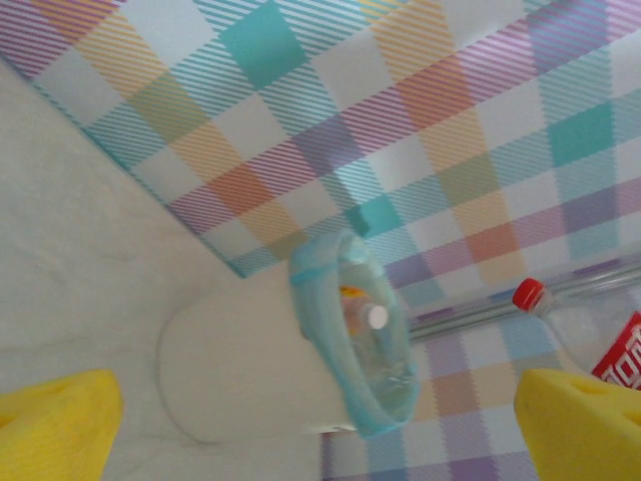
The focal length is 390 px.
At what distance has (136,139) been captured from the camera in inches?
24.29

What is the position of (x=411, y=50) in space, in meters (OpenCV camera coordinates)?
(0.128, -0.254, 0.519)

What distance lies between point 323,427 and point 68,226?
1.347ft

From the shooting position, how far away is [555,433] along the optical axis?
7.9 centimetres

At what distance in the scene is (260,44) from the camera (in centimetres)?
51.6

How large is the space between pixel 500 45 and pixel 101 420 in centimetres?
59.5

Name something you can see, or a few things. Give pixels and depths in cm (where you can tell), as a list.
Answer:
- red-capped bottle [586, 325]
- bin [235, 366]: 47.9 cm

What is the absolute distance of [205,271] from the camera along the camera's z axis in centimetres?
72.4

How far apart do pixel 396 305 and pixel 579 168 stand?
0.38 meters

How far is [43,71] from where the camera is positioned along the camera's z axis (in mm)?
541

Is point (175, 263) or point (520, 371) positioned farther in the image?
point (520, 371)

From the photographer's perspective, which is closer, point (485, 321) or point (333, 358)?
point (333, 358)

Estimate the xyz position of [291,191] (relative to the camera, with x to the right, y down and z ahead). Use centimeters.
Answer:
(-4.0, -8.7, 68.9)

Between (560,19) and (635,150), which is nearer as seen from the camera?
(560,19)

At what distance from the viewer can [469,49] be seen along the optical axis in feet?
1.70

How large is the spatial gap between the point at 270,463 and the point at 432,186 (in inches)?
22.15

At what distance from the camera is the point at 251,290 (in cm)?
51.7

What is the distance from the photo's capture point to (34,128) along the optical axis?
51.4cm
